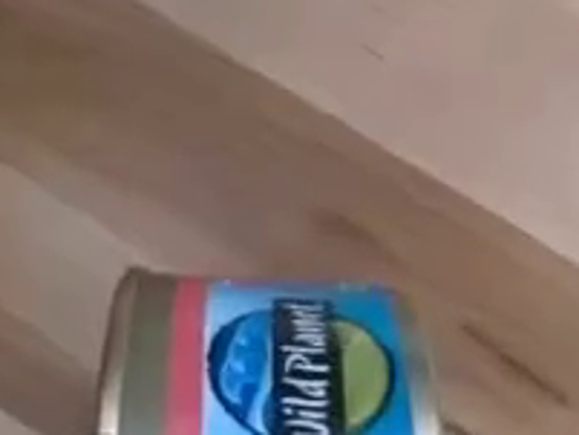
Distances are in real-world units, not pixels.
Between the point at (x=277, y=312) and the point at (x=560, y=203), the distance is 3.4 inches.
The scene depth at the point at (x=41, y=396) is 7.6 inches.
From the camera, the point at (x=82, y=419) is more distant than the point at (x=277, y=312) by 2.4 inches.
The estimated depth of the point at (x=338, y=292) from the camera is 5.4 inches.
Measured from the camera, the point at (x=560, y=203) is 7.6 inches away.
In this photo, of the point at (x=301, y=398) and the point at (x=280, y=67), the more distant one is the point at (x=280, y=67).
